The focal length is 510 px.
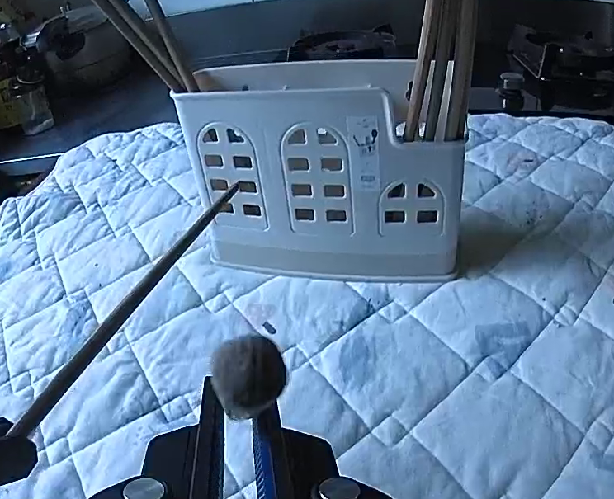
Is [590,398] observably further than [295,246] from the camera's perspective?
No

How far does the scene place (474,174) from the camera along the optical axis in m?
0.49

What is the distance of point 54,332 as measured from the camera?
348 millimetres

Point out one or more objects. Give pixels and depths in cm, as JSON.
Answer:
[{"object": "gas hob", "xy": [576, 69], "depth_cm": 77.5}]

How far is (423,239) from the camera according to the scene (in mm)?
348

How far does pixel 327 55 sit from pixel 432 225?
23.25 inches

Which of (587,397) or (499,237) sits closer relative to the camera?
(587,397)

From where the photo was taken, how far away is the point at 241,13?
1.07m

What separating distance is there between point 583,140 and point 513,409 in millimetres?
414

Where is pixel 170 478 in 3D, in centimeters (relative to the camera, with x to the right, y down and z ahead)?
(-2.4, 4.2, 8.3)

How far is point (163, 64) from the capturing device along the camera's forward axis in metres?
0.31

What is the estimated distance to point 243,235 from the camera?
0.38 meters

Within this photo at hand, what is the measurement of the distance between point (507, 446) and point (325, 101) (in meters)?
0.22

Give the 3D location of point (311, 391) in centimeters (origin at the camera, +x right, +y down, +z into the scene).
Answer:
(0.4, 8.3, 29.1)

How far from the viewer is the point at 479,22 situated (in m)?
1.01

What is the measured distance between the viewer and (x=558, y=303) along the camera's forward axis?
0.33m

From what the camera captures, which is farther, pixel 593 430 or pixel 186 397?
pixel 186 397

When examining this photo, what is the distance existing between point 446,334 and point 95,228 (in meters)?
0.35
